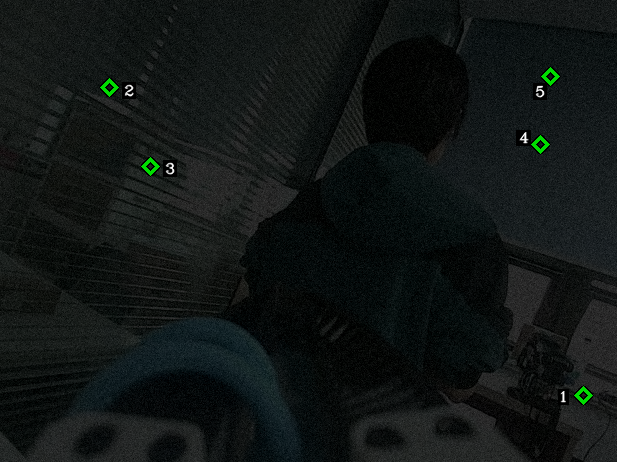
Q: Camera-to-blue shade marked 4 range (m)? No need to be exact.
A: 2.1 m.
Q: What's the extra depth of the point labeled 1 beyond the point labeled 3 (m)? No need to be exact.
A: 1.1 m.
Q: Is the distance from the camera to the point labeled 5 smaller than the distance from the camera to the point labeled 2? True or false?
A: False.
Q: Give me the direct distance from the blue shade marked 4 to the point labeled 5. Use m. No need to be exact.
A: 0.3 m.
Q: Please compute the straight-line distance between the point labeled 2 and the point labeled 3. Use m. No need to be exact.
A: 0.2 m.
